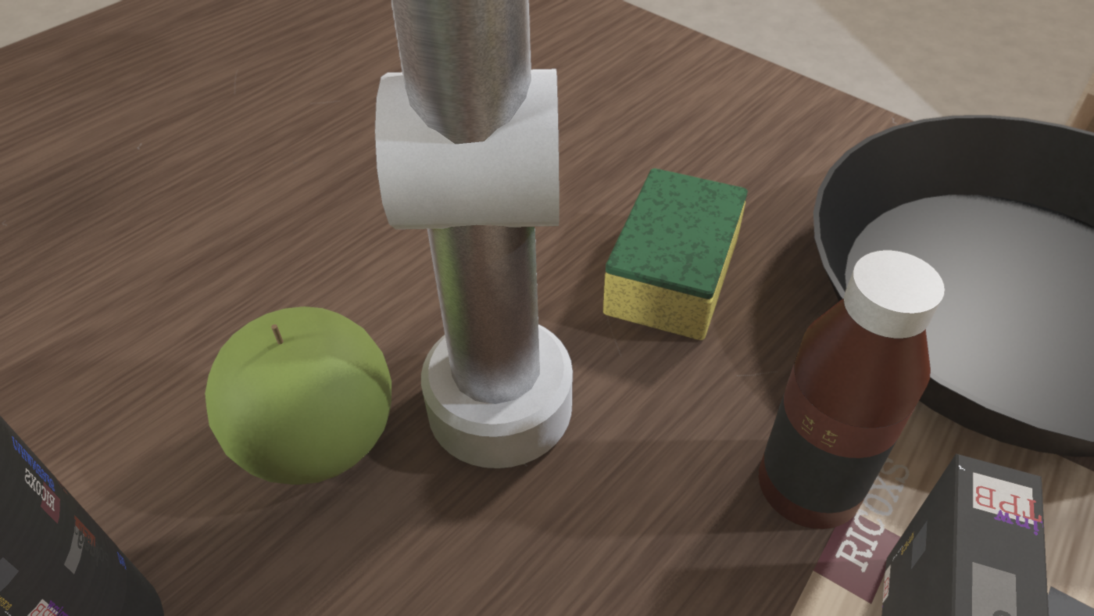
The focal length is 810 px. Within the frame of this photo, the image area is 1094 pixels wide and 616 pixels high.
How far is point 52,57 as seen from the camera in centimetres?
64.8

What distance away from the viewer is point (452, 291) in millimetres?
323

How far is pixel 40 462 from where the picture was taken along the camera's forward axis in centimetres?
27.3

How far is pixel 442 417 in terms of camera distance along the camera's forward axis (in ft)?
1.22

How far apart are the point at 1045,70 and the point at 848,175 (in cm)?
231.0

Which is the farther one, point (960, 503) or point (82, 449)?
point (82, 449)

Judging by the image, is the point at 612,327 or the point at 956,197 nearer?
the point at 612,327

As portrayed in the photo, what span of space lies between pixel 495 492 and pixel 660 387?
103mm

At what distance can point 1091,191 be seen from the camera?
0.49 meters

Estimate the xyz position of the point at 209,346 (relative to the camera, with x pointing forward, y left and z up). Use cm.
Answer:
(44.3, 18.4, -2.1)

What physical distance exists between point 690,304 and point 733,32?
2.29 m

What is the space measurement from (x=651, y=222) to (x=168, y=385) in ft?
0.89

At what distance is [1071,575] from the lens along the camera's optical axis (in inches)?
13.74

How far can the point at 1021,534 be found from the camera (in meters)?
0.27

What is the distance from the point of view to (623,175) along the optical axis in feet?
1.76

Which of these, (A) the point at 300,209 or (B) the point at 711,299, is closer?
(B) the point at 711,299

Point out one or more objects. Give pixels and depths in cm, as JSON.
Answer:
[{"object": "sponge", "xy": [673, 253], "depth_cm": 43.0}]

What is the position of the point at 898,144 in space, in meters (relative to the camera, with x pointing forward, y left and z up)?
(0.494, -0.214, 0.100)
